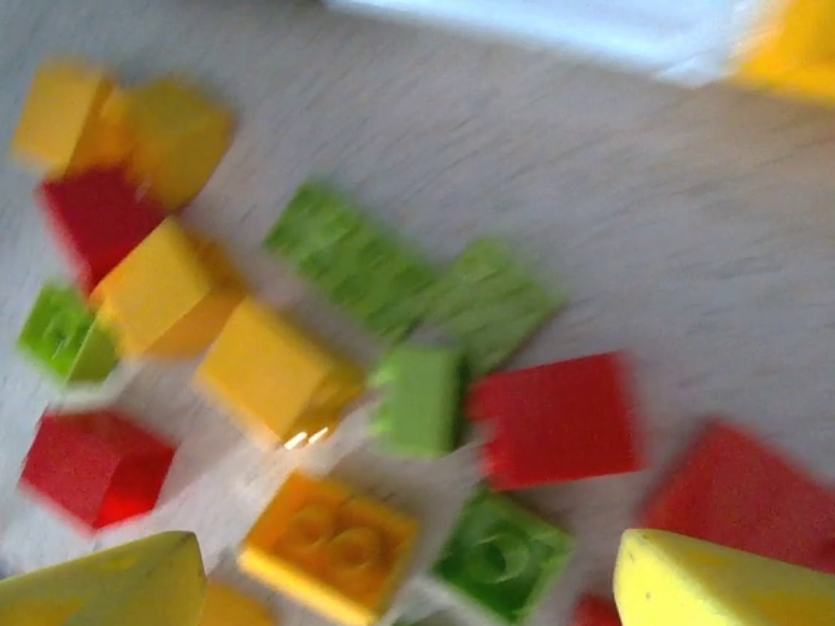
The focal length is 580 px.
- Given the gripper's current pointing direction, how far ahead of the fingertips is the small red plastic brick at column 94, row 463?
- Approx. 9.6 centimeters
- how far left or right do the fingers have to go to be in line with the small red plastic brick at column 94, row 463
- Left 11.1 centimeters
